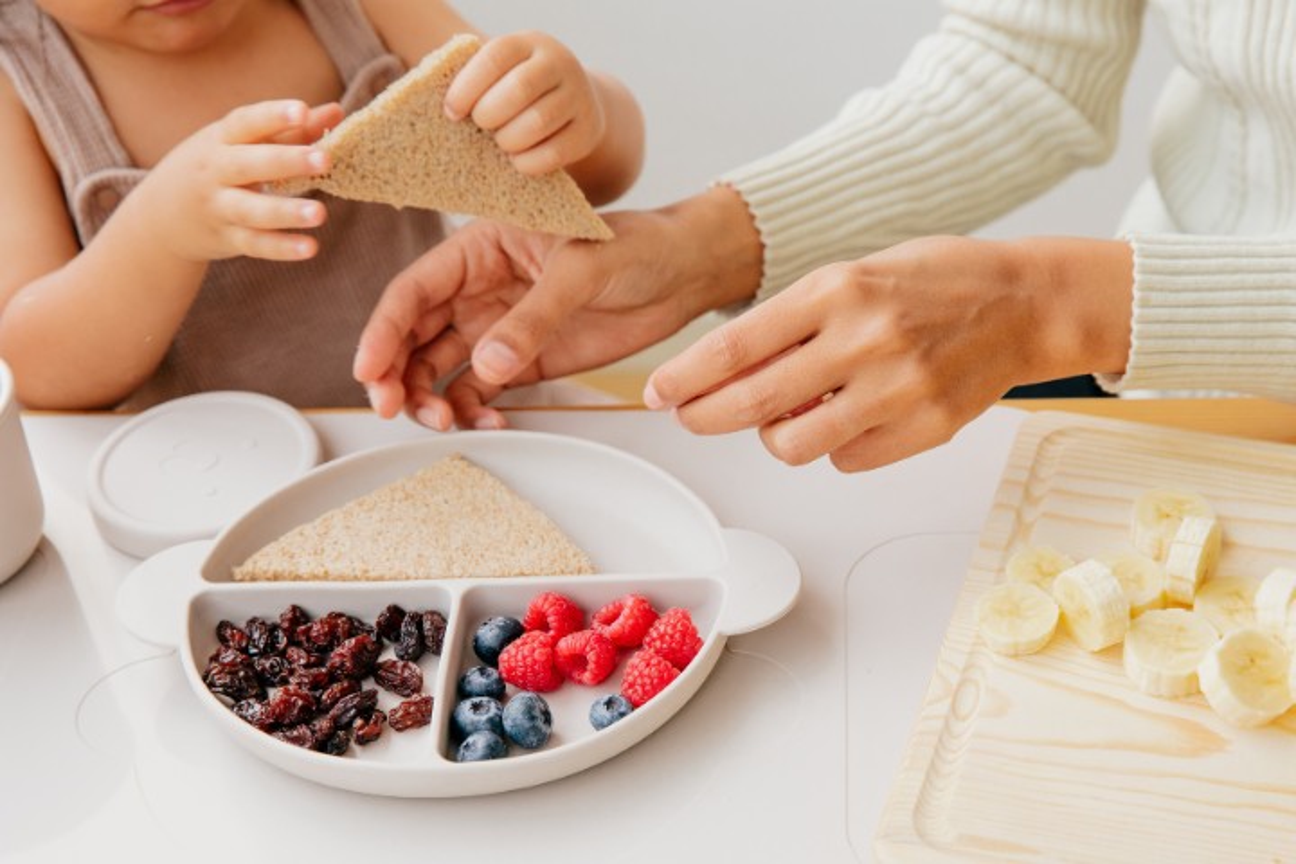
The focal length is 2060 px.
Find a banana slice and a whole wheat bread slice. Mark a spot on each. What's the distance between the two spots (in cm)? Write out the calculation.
Banana slice: at (1246, 677), depth ≈ 62.1 cm
Whole wheat bread slice: at (425, 535), depth ≈ 71.9 cm
Gap across the image ≈ 26.1 cm
Depth gap = 71.9 - 62.1 = 9.8 cm
Total distance = sqrt(gap across the image^2 + depth gap^2) = sqrt(26.1^2 + 9.8^2) = 27.9 cm
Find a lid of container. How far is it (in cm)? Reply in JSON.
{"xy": [195, 467], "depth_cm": 76.7}
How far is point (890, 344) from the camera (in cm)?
68.2
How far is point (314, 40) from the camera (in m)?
0.909
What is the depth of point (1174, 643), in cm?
64.0
